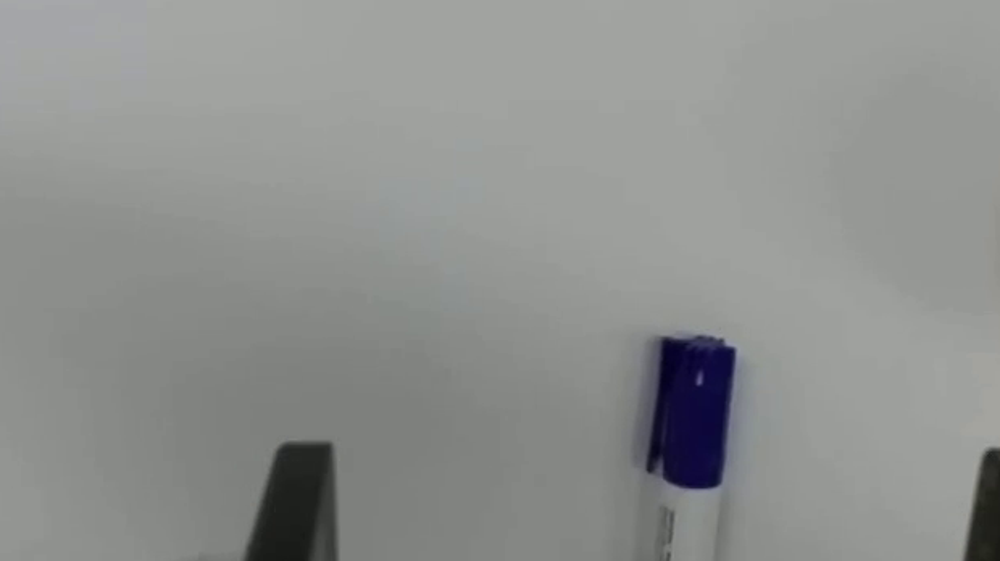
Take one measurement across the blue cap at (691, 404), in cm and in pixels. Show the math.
True size: about 4.0 cm
Edge pixels: (682, 487), (699, 337)
Apparent size = sqrt((699 - 682)^2 + (487 - 337)^2) = 151 px
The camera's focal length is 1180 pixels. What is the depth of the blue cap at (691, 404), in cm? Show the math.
Depth = focal length * true size / apparent size = 1180 * 4.0 / 151 = 31.3 cm
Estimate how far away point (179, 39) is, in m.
0.296
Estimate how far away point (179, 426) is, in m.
0.324
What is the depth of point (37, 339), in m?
0.321
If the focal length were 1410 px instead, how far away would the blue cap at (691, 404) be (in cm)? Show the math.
Depth = focal length * true size / apparent size = 1410 * 4.0 / 151 = 37.4 cm
